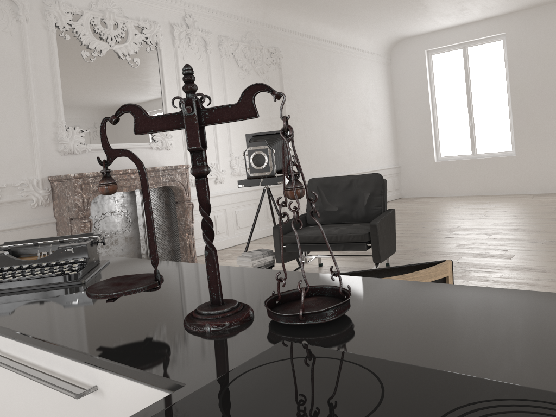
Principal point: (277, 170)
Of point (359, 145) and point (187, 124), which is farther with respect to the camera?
point (359, 145)

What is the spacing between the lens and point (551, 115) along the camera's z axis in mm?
9769

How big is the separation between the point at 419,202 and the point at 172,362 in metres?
10.2

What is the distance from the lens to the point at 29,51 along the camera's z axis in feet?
15.9

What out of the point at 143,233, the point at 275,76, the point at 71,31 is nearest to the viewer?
the point at 71,31

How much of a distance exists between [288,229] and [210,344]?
380cm

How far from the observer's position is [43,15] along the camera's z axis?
197 inches

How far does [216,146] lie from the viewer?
6875mm

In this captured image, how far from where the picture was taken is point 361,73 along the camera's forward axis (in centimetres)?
1059

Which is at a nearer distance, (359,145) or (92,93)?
(92,93)

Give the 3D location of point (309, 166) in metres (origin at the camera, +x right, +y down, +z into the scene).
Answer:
(0.58, -0.07, 8.74)

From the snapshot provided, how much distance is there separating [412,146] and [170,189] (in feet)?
24.1

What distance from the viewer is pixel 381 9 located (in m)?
8.96

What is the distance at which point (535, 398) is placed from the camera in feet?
1.69

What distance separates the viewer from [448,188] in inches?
439

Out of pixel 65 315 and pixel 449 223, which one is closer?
pixel 65 315

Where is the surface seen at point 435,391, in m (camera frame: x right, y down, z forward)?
(0.18, 0.25, 0.55)

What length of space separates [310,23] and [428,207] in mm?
4195

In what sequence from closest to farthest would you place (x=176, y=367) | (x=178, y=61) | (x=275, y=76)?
(x=176, y=367) < (x=178, y=61) < (x=275, y=76)

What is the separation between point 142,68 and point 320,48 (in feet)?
14.0

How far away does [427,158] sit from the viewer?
37.4 feet

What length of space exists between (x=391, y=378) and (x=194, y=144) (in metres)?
0.52

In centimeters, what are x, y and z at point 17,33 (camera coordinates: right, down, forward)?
(-260, -136, 479)
